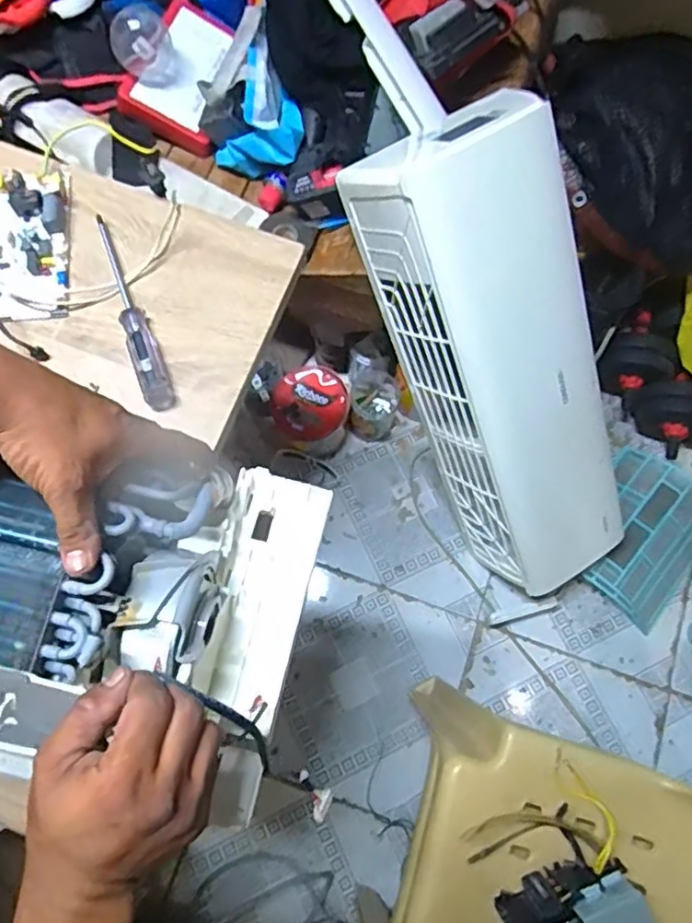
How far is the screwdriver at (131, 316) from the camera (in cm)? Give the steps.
Edge pixels: (99, 215), (164, 411)
Actual size across the line of sight ≈ 21.0 cm
Size in the image = √((164 - 99)² + (411 - 215)²) = 206 px
Focal length ≈ 620 px
Distance = focal length · actual size / size in the image = 620 · 21.0 / 206 = 63.2 cm
